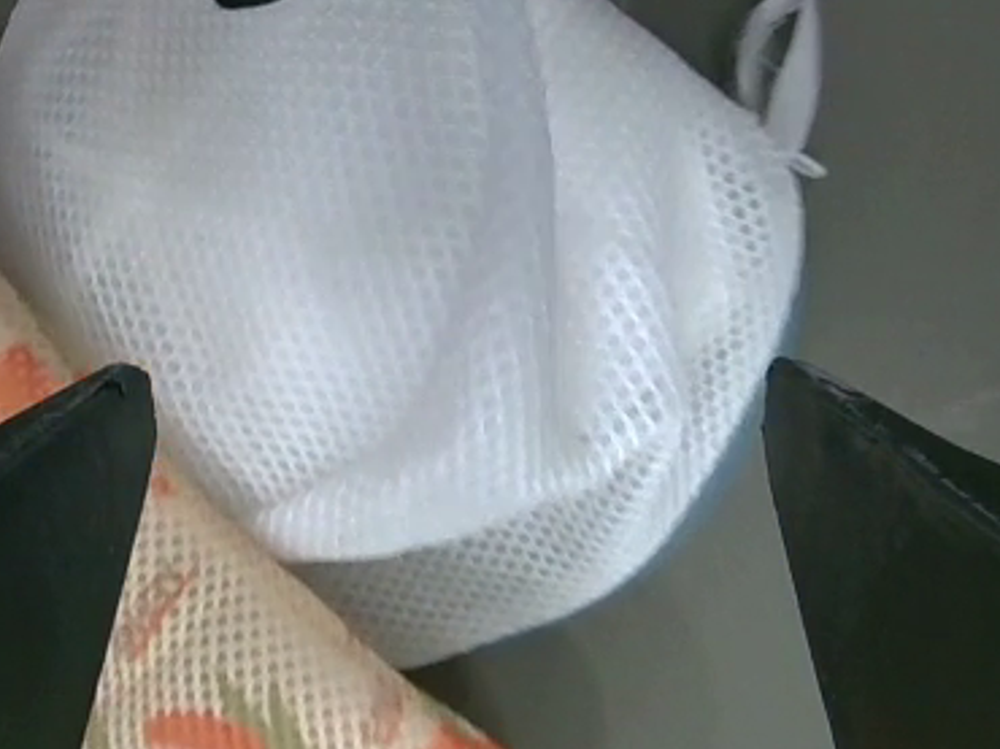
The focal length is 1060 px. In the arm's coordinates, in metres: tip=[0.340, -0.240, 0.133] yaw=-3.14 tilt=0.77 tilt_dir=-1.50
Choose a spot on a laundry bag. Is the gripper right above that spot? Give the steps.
Laundry bag: at (441, 258)
Spot straight below the gripper: (472, 331)
Error right in the image ≈ -0.005 m
Error up in the image ≈ 0.014 m
Image right, in the arm's axes = (cos(yaw), sin(yaw)) = (cos(-3.14), sin(-3.14)) = (-1.000, -0.002)
Image up, in the arm's axes = (-sin(yaw), cos(yaw)) = (0.002, -1.000)
Move = error right × image right + error up × image up = -0.005 × (-1.000, -0.002) + 0.014 × (0.002, -1.000) = (0.005, -0.014) m
New position = tip + move = (0.340, -0.240) + (0.005, -0.014) = (0.345, -0.254) m
Distance to move = √(0.005² + (-0.014)²) = 0.015 m
Lined up (within 0.02 m)? 0.015 < 0.02, so yes
